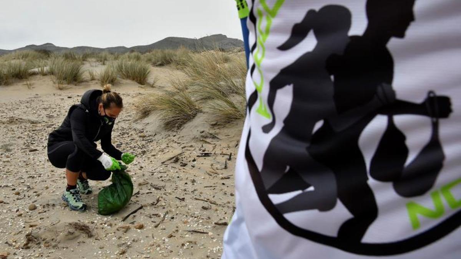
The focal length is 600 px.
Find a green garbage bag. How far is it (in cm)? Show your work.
Pixel: (115, 193)
Opposite edges: (103, 214), (126, 167)
Size in pixels = √((126 - 103)² + (214 - 167)²) = 52 px
Actual size ≈ 42.0 cm
Distance = focal length × actual size / size in pixels = 600 × 42.0 / 52 = 484.6 cm
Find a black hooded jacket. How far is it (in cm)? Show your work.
Pixel: (86, 127)
Opposite edges: (71, 106), (116, 159)
Size in pixels = √((116 - 71)² + (159 - 106)²) = 70 px
Actual size ≈ 55.7 cm
Distance = focal length × actual size / size in pixels = 600 × 55.7 / 70 = 477.4 cm
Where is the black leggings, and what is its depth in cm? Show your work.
Pixel: (76, 160)
Opposite edges: (48, 147), (110, 176)
Size in pixels = √((110 - 48)² + (176 - 147)²) = 68 px
Actual size ≈ 55.9 cm
Distance = focal length × actual size / size in pixels = 600 × 55.9 / 68 = 493.2 cm
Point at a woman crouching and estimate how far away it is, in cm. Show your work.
Pixel: (84, 146)
Opposite edges: (70, 208), (104, 85)
Size in pixels = √((104 - 70)² + (208 - 85)²) = 128 px
Actual size ≈ 102.8 cm
Distance = focal length × actual size / size in pixels = 600 × 102.8 / 128 = 481.9 cm
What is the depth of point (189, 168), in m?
5.66
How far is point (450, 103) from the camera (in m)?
2.34
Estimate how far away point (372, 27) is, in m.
2.41
